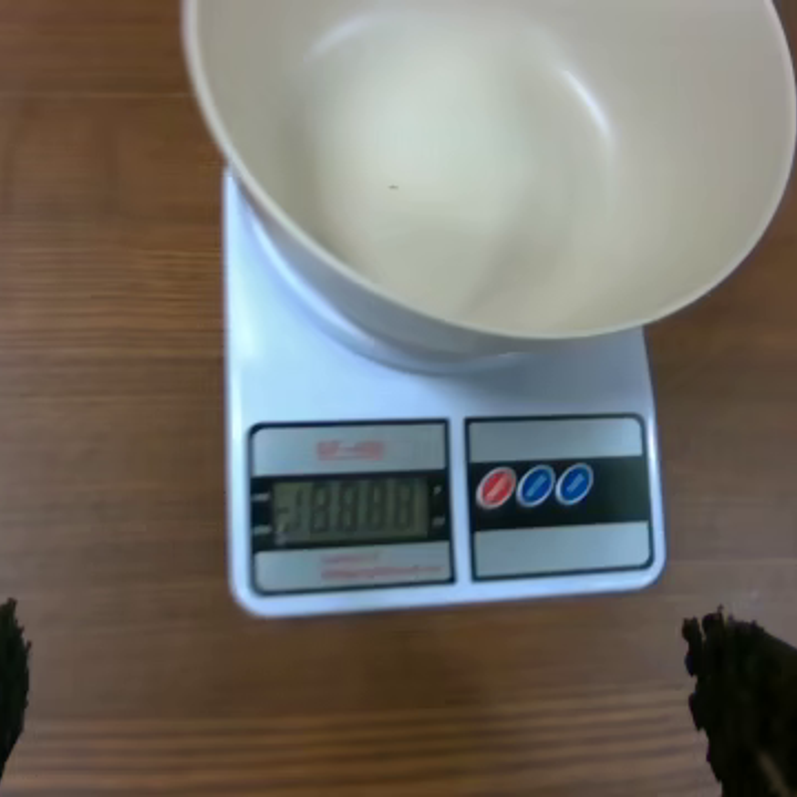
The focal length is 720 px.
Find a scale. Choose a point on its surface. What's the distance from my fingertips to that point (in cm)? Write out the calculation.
Where the fingertips would meet: at (369, 655), depth ≈ 9.5 cm
Scale: at (446, 479), depth ≈ 24.3 cm
Forward = object depth - fingertip depth = 24.3 - 9.5 = 14.8 cm
Right of the fingertips ≈ 2.4 cm
Down from the fingertips ≈ -0.7 cm
Straight-line distance = √(forward² + right² + down²) = √(14.8² + 2.4² + (-0.7)²) = 15.0 cm
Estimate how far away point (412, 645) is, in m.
0.248
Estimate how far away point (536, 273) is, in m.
0.245
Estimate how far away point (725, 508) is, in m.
0.281
